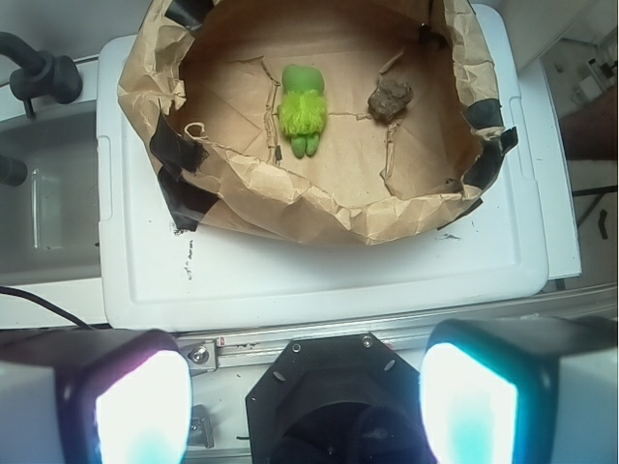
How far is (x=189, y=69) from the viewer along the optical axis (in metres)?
0.293

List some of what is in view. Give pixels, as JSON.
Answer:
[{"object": "rock", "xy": [389, 97]}, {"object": "white lid", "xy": [319, 280]}]

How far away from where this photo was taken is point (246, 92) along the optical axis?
0.292 m

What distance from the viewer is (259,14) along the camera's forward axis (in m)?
0.275

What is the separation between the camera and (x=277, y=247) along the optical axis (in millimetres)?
284

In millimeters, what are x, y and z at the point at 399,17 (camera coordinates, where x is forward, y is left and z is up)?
(283, -98, 204)

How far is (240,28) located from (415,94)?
0.562 feet

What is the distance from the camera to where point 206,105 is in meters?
0.290

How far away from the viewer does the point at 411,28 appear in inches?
11.41

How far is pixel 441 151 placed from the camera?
0.285 meters

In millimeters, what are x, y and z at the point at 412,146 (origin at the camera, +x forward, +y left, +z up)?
(286, -107, 82)

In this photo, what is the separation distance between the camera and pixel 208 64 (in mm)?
294
